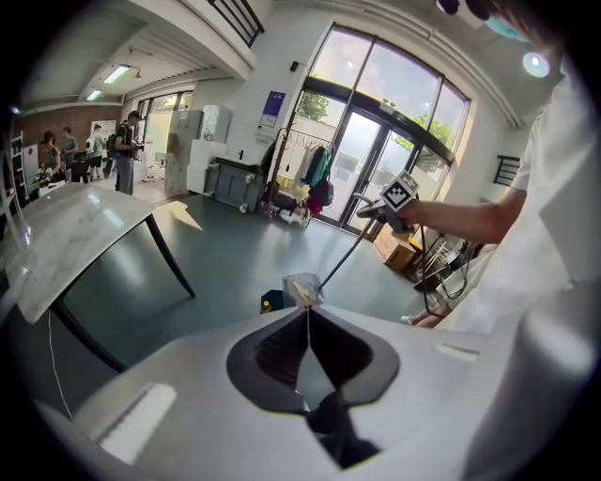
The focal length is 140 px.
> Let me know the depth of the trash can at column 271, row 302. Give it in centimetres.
The trash can at column 271, row 302 sits about 86.7 centimetres away.
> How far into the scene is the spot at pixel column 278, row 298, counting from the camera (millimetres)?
872 millimetres or so.
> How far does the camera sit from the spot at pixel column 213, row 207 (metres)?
I'd say 2.057 metres.
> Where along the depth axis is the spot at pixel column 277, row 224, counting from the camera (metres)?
The camera is 2.244 metres from the spot at pixel column 277, row 224.
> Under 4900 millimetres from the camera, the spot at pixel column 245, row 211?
yes
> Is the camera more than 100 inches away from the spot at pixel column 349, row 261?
no
